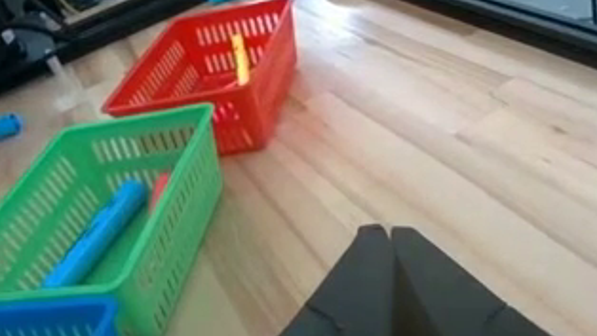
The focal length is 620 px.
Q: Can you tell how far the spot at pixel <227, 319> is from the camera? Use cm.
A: 31.4 centimetres.
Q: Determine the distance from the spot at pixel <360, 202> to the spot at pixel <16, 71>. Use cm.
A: 48.4 centimetres.
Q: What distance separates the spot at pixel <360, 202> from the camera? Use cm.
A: 35.7 centimetres.
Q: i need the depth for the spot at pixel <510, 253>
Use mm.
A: 293 millimetres.
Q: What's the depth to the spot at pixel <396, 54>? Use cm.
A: 49.1 centimetres.
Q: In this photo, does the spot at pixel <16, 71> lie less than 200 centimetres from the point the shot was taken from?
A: Yes.
